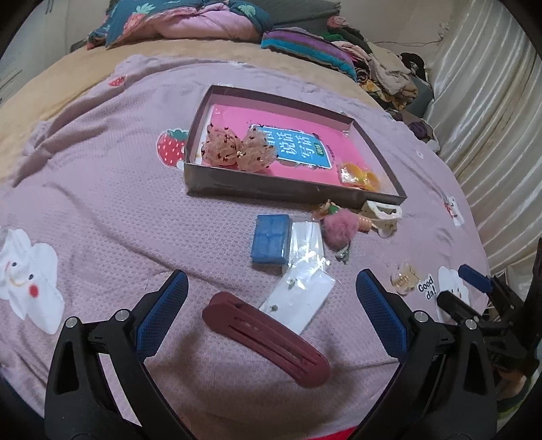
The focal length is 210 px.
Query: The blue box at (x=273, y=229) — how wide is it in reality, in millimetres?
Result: 30 mm
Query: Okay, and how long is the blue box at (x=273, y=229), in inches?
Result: 1.7 in
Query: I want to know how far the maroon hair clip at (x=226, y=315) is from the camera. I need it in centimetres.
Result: 13.5 cm
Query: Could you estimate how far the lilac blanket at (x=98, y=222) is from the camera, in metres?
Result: 0.154 m
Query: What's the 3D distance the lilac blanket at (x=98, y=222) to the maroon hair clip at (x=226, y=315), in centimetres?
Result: 15.3 cm
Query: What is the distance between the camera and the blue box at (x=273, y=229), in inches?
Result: 7.0 in
